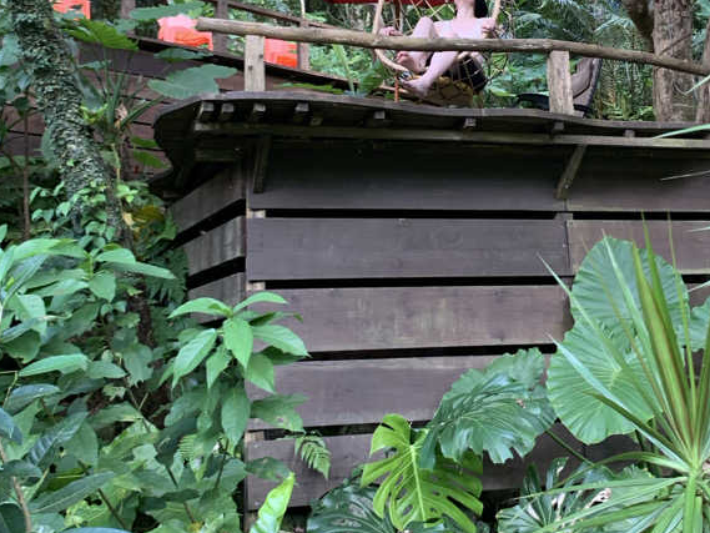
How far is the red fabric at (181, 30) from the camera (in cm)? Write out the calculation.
Edge pixels: (157, 26), (212, 36)
True span ≈ 40.0 cm
Apparent span = sqrt((212 - 157)^2 + (36 - 26)^2) = 56 px
Focal length ≈ 900 px
Depth = focal length * true span / apparent span = 900 * 40.0 / 56 = 642.9 cm
